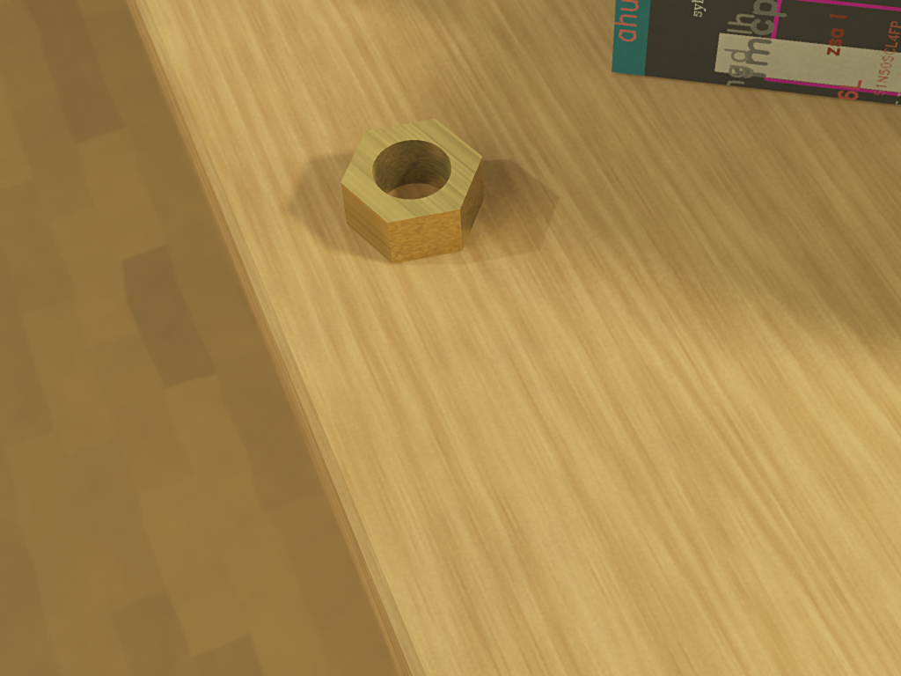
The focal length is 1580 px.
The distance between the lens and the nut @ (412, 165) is 33 centimeters.
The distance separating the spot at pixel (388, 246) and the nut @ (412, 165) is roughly 2 centimeters.
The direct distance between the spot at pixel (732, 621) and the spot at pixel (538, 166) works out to 11 centimeters.
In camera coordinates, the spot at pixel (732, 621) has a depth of 28 centimeters.
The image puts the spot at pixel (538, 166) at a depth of 34 centimeters.
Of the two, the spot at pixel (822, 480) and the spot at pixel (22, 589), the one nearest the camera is the spot at pixel (822, 480).
